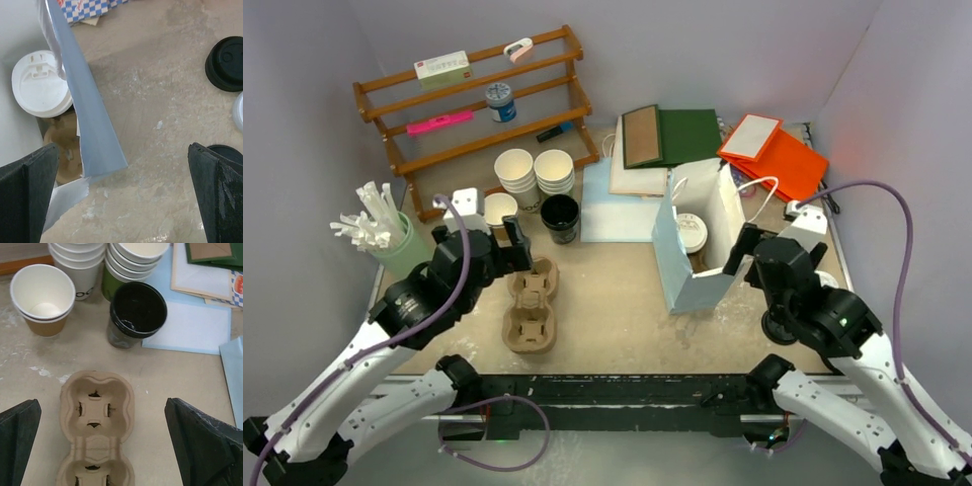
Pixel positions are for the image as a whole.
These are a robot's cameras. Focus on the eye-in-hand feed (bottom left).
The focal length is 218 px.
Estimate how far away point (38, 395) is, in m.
0.367
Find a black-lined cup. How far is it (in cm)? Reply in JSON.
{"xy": [137, 312], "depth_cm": 39.0}
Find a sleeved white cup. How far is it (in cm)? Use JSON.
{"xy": [42, 295], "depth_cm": 36.4}
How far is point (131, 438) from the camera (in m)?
0.385
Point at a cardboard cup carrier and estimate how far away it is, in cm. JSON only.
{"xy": [97, 415], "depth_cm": 34.0}
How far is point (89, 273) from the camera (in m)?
0.345
